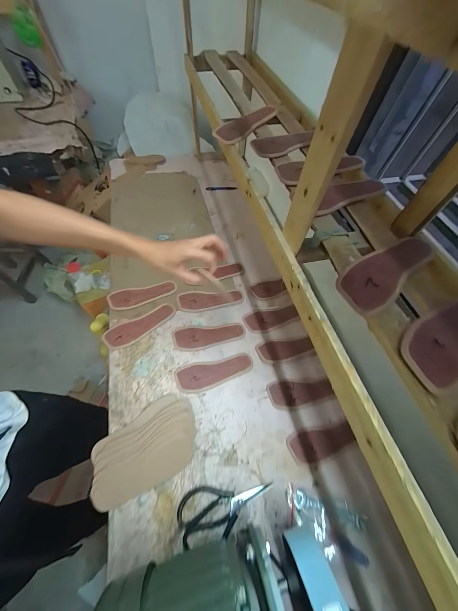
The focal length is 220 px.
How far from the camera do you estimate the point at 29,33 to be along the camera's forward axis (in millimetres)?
1000

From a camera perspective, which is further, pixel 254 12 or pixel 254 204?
pixel 254 12

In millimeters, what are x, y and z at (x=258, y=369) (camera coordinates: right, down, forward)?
(77, 167, 575)

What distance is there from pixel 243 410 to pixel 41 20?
6.816ft

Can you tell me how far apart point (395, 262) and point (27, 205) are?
0.535 m

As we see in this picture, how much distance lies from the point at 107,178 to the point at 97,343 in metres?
0.904

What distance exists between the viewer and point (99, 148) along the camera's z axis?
134.8 centimetres

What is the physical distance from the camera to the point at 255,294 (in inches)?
26.92

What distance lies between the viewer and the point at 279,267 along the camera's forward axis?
1.151 ft

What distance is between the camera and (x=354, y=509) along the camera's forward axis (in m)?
0.438

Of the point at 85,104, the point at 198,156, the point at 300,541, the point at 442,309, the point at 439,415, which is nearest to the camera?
the point at 439,415

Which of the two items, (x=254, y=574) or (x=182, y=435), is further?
(x=182, y=435)

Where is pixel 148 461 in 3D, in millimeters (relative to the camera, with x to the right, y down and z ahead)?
(-161, 310, 442)

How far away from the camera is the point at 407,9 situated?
121 mm

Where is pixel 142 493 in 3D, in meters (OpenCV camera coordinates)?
(-0.172, 0.372, 0.439)

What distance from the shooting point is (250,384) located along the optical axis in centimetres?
55.9

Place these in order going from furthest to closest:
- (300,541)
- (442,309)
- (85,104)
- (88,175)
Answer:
1. (85,104)
2. (88,175)
3. (300,541)
4. (442,309)

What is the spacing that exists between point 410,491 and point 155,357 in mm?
519

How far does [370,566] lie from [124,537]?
448mm

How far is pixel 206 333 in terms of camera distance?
61.8 centimetres

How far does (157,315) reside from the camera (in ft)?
2.066

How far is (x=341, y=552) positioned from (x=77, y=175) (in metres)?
1.818

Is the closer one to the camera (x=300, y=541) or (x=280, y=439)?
(x=300, y=541)
